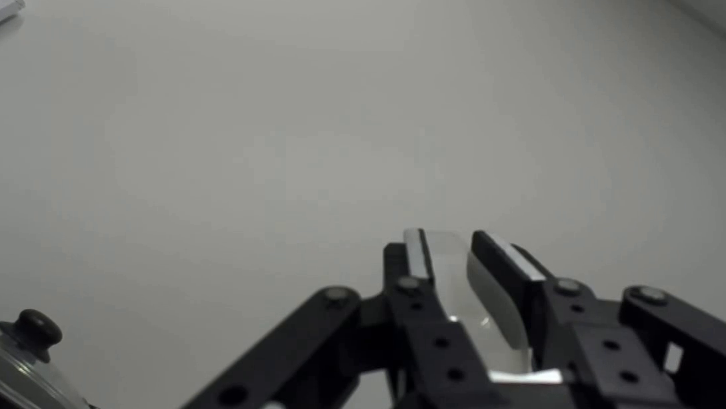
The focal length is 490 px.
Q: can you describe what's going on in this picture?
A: a black robot gripper reaches in from the bottom over a plain, pale grey surface. part of a glass lid with a dark knob shows in the lower left, and a bit of something white pokes in at the top left corner. the rest of the surface is mostly bare.
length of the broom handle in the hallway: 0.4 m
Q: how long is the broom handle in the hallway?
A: 0.4 m
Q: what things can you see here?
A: a black gripper, part of a glass lid with a dark knob, a pale surface and a bit of something white in the corner.
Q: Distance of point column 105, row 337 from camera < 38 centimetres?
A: no
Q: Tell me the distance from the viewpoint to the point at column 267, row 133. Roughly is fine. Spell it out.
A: ninety-eight centimetres
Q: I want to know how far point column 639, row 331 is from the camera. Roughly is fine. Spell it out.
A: eleven centimetres
